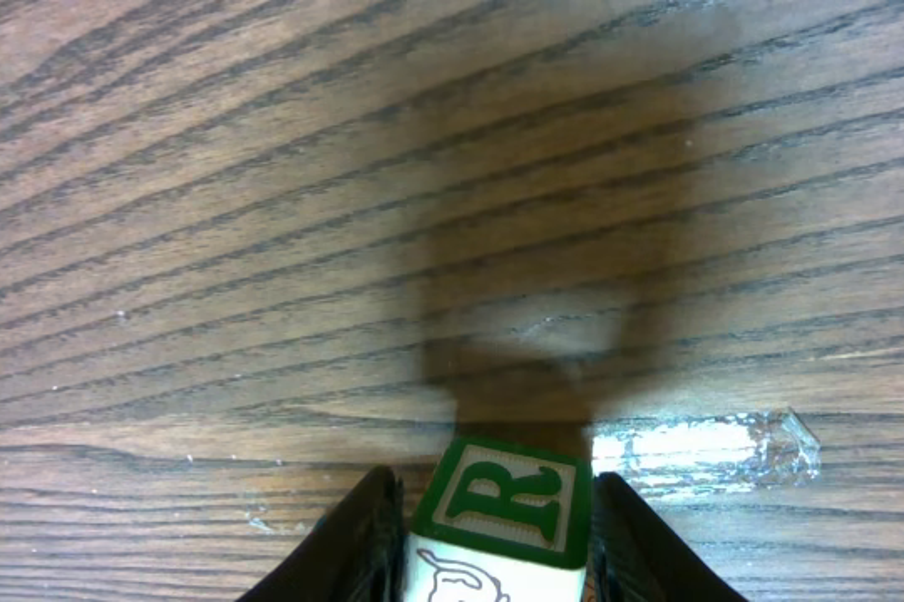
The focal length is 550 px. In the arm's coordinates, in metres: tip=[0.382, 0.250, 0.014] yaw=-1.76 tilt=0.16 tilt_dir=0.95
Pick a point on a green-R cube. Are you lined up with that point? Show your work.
Green-R cube: pixel (511, 495)
Spot straight below the gripper: (508, 498)
Error right in the image ≈ 0.001 m
Error up in the image ≈ 0.003 m
Image right, in the arm's axes = (cos(yaw), sin(yaw)) = (cos(-1.76), sin(-1.76)) = (-0.188, -0.982)
Image up, in the arm's axes = (-sin(yaw), cos(yaw)) = (0.982, -0.188)
Move = error right · image right + error up · image up = 0.001 · (-0.188, -0.982) + 0.003 · (0.982, -0.188) = (0.003, -0.002) m
Goal = tip + move = (0.382, 0.250) + (0.003, -0.002) = (0.385, 0.248) m
Distance to move = √(0.003² + (-0.002)²) = 0.004 m
Lined up (within 0.02 m)? 0.004 < 0.02, so yes
